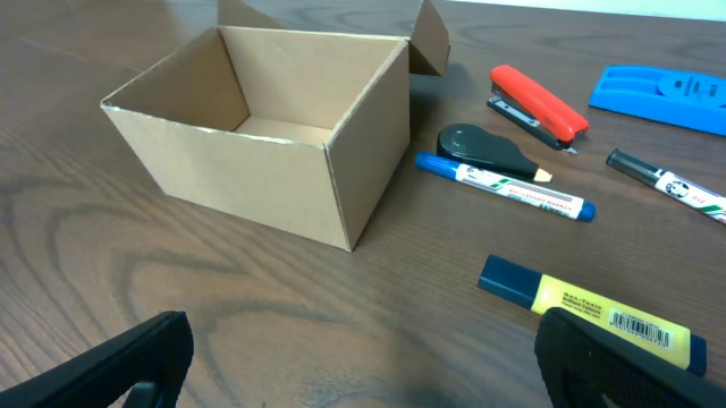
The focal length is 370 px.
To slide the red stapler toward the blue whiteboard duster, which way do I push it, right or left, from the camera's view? Right
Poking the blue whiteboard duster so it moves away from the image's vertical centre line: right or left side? Left
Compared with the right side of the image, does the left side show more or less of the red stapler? Less
